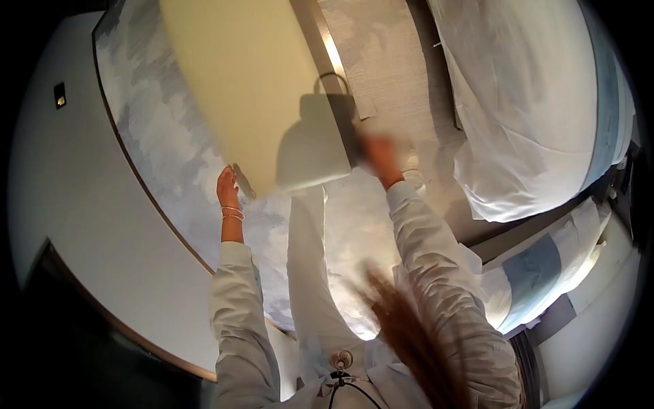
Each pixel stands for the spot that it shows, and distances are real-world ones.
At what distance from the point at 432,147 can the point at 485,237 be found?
0.595 metres

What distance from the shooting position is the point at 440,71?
645 millimetres

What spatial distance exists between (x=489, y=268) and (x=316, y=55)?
1.127 m

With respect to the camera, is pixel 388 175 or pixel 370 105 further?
pixel 370 105

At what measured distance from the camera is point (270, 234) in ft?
3.703

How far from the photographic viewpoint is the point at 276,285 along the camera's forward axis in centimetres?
138.5

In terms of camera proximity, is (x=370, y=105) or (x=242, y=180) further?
(x=370, y=105)

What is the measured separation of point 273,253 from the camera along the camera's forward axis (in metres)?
1.214

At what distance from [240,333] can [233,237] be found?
0.637 feet

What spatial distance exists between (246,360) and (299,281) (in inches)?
12.34

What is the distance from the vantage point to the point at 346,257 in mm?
1248

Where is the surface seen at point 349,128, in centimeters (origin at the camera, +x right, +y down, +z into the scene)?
(5.1, -17.6, 48.5)

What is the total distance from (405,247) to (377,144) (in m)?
0.233

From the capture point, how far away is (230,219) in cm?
39.9

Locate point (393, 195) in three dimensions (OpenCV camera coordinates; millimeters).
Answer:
(125, -10, 391)

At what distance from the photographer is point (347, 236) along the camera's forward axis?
3.752 ft

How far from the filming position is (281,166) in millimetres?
516

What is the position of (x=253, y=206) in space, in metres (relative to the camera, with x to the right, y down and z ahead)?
(-0.378, 0.028, 1.005)

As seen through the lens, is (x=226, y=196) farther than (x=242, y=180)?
No

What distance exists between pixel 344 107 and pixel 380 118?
39.2cm

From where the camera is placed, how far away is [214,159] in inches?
34.85
